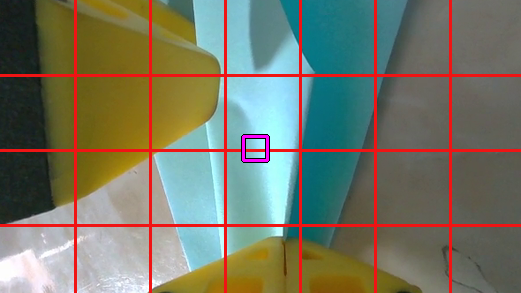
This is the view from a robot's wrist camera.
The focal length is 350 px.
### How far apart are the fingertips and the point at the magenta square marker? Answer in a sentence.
From the fingertips, the distance to the point at the magenta square marker comes to 0.031 m.

